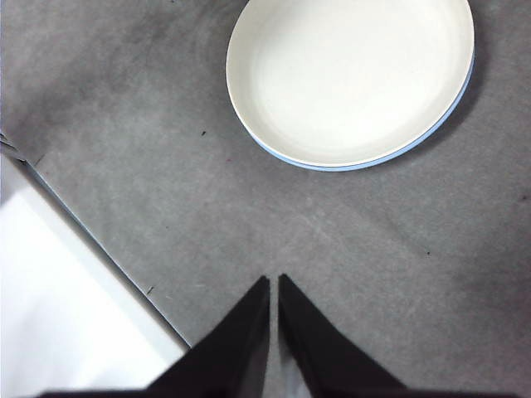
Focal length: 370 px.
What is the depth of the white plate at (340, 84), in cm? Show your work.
True size: about 19.7 cm
Edges: (227, 85), (465, 85)
Apparent size = 465 - 227 = 238 px
Distance = focal length * true size / apparent size = 370 * 19.7 / 238 = 30.6 cm
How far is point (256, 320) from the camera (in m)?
0.09
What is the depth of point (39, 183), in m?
0.43
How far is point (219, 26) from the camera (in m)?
0.41
